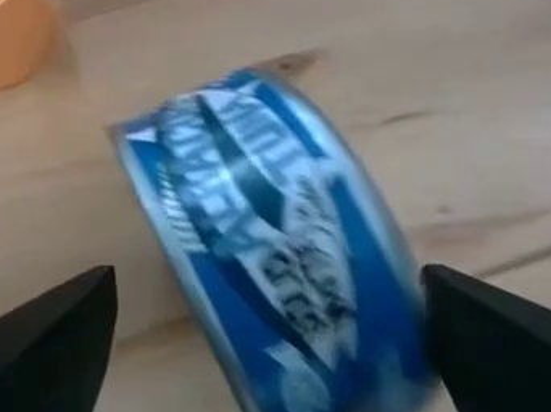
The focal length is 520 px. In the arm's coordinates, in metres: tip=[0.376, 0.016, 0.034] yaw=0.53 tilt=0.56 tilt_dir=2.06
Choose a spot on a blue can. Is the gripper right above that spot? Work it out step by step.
Blue can: pixel (271, 269)
Where the gripper would land: (271, 284)
Error right in the picture ≈ -0.004 m
Error up in the picture ≈ 0.000 m
Picture right, in the arm's axes = (cos(yaw), sin(yaw)) = (cos(0.53), sin(0.53)) = (0.863, 0.506)
Picture up, in the arm's axes = (-sin(yaw), cos(yaw)) = (-0.506, 0.863)
Move = error right * picture right + error up * picture up = -0.004 * (0.863, 0.506) + 0.000 * (-0.506, 0.863) = (-0.003, -0.002) m
New position = tip + move = (0.376, 0.016) + (-0.003, -0.002) = (0.373, 0.014) m
Length of the move = sqrt((-0.003)^2 + (-0.002)^2) = 0.004 m
Lined up (within 0.02 m)? 0.004 < 0.02, so yes
